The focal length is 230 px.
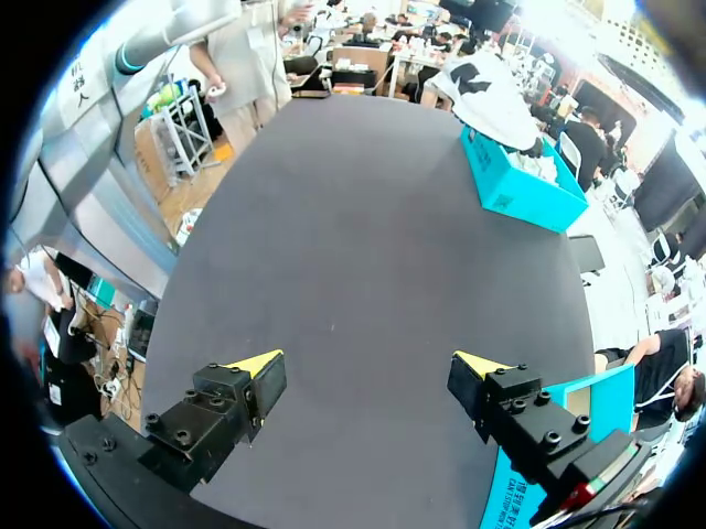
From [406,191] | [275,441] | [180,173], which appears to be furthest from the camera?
[180,173]

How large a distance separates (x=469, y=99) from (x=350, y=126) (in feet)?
1.533

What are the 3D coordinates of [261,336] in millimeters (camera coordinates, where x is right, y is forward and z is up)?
(-165, 320, -101)

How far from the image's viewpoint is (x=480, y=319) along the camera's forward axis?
36.8cm

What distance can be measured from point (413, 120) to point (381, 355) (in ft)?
2.442

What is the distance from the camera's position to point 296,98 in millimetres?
710

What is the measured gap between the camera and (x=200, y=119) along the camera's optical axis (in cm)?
132.7

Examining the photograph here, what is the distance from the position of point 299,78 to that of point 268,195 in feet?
5.597

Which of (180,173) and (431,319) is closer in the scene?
(431,319)

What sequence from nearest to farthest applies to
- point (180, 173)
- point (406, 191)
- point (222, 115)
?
point (406, 191) < point (222, 115) < point (180, 173)

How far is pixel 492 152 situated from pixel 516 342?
1.384 feet

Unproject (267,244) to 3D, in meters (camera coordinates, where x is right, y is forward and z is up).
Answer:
(-0.186, 0.394, 0.050)

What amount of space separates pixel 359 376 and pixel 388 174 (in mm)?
432

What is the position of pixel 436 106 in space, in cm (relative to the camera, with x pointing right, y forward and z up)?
(77.3, 211.0, 190.8)

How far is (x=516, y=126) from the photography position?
0.684 ft

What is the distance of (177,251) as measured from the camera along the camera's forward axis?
622 millimetres

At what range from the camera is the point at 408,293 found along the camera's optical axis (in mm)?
377

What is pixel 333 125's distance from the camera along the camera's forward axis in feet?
1.993

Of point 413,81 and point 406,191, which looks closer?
point 406,191

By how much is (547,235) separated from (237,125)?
124.5 centimetres

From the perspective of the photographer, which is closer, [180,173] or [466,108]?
[466,108]

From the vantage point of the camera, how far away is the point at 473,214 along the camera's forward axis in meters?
0.481

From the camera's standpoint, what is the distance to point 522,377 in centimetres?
6.5
